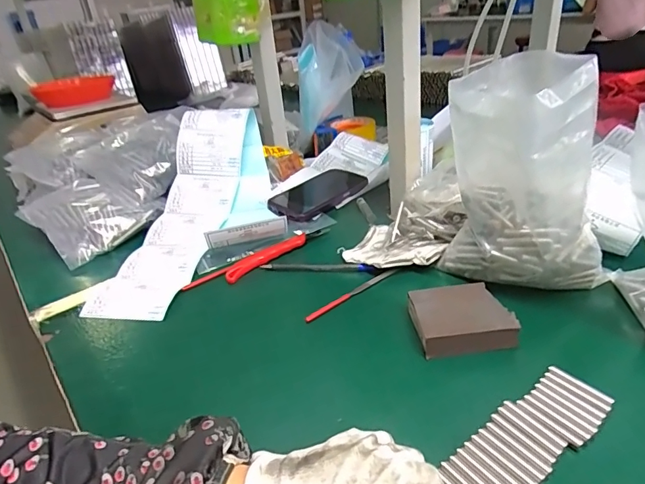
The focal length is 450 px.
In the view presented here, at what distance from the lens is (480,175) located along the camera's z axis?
0.45m

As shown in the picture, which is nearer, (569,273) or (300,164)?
(569,273)

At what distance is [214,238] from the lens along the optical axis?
552mm

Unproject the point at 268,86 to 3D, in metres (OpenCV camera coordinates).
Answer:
(-0.091, -0.262, 0.755)

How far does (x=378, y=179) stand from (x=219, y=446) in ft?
1.69

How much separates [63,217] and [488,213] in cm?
58.7

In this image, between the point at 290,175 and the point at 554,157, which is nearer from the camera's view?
the point at 554,157

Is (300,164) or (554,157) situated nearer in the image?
(554,157)

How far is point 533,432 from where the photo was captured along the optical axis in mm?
315

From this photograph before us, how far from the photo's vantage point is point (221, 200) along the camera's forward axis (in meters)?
0.68

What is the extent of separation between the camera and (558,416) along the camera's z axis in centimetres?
32.4

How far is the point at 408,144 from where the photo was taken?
0.58 meters

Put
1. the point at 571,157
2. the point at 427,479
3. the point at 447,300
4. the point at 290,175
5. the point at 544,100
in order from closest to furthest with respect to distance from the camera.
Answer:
the point at 427,479 < the point at 544,100 < the point at 571,157 < the point at 447,300 < the point at 290,175

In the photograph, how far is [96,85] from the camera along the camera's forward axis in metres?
1.28

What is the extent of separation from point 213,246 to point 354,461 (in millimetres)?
370

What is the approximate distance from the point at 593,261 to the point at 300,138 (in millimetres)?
596

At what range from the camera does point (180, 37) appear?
179.9cm

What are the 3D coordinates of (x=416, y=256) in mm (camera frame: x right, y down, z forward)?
(106, 17, 506)

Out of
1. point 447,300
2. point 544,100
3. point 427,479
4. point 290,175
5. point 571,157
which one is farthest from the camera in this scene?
point 290,175

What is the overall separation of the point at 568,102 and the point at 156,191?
581 mm

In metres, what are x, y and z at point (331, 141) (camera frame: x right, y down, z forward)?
(0.016, -0.190, 0.852)

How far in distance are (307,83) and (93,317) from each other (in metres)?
0.52

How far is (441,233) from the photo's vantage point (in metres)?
0.53
